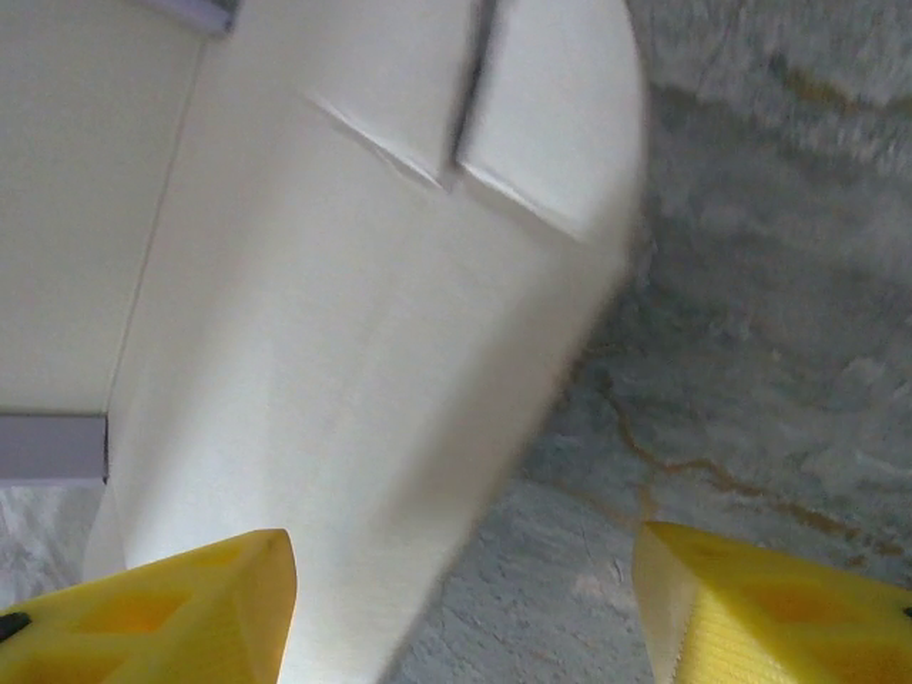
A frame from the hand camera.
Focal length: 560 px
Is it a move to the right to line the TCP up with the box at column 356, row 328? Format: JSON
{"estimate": false}
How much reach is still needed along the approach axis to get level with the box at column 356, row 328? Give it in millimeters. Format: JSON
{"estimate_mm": 76}
